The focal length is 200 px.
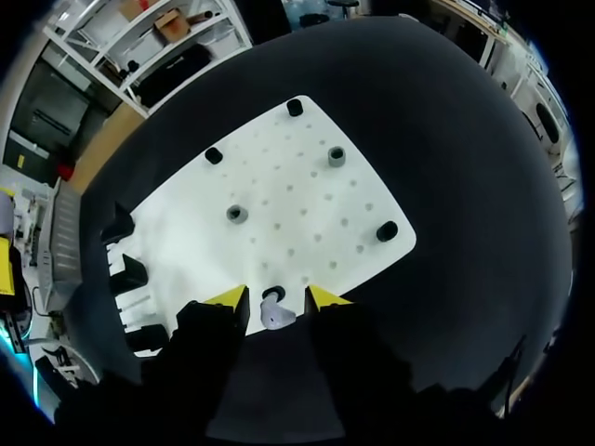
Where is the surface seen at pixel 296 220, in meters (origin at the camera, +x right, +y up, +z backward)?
(0.007, -0.002, -0.131)

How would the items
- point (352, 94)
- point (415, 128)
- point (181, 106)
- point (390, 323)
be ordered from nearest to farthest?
point (390, 323) < point (415, 128) < point (352, 94) < point (181, 106)

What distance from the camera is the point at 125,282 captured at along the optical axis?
0.131 metres

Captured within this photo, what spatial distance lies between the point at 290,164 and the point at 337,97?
8.9cm

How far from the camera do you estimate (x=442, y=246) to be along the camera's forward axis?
10.7 cm

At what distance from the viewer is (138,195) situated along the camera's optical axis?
7.51 inches

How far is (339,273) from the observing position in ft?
0.383

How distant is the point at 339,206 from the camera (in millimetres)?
127

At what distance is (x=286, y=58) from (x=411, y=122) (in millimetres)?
173

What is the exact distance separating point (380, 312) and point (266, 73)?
263mm

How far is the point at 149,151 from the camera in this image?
0.681 ft

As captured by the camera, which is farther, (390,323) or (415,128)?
(415,128)

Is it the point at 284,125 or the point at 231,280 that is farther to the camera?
the point at 284,125

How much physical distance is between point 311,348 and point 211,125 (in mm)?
224

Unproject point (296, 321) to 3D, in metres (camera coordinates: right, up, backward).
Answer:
(0.007, -0.071, -0.119)

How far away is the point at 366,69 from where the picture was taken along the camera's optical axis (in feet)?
0.525

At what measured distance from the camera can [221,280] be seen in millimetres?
133

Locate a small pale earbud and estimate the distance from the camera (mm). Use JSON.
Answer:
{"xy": [276, 315], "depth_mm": 88}
